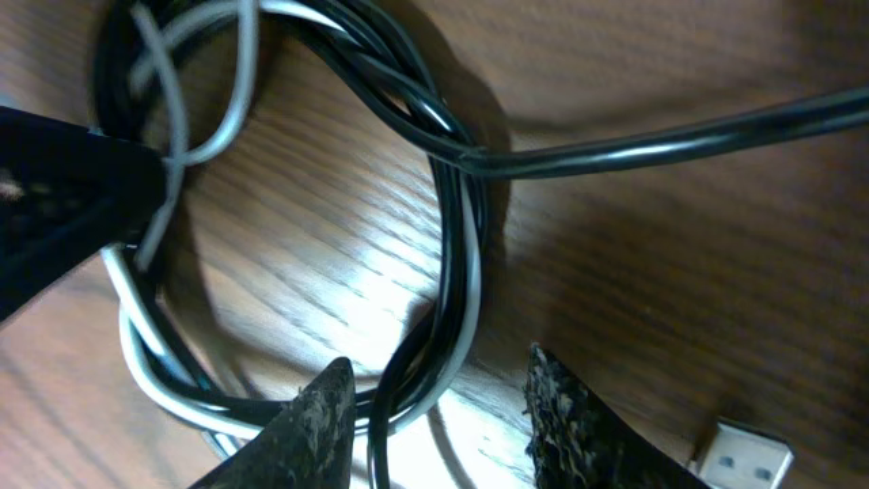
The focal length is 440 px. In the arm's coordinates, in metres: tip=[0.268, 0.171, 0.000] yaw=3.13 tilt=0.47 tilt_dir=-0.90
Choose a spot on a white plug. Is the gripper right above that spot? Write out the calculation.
White plug: pixel (743, 462)
Spot straight below the gripper: (435, 397)
Gap right in the image ≈ 0.062 m
Gap up in the image ≈ -0.008 m
Image right, in the arm's axes = (cos(yaw), sin(yaw)) = (cos(3.13), sin(3.13)) = (-1.000, 0.012)
Image up, in the arm's axes = (-sin(yaw), cos(yaw)) = (-0.012, -1.000)
Move = gap right × image right + gap up × image up = 0.062 × (-1.000, 0.012) + (-0.008) × (-0.012, -1.000) = (-0.062, 0.009) m
Goal = tip + move = (0.268, 0.171) + (-0.062, 0.009) = (0.206, 0.180) m
Length of the move = √((-0.062)² + 0.009²) = 0.063 m
Lined up (within 0.02 m)? 0.063 ≥ 0.02, so no
